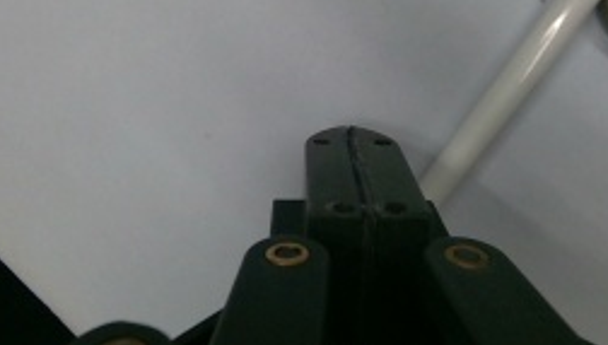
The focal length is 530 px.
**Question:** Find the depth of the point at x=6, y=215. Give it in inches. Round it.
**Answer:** Roughly 5 inches

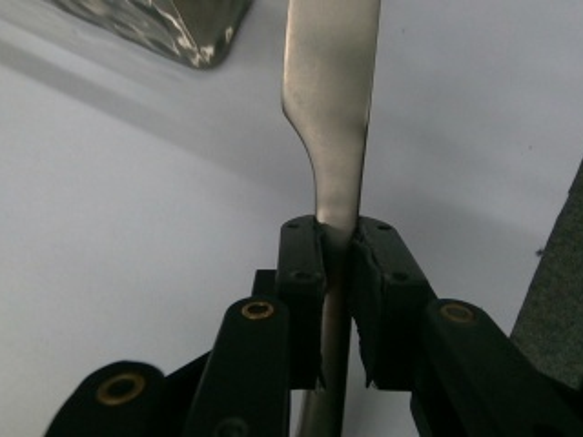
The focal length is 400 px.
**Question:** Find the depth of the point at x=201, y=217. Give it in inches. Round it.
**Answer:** Roughly 6 inches

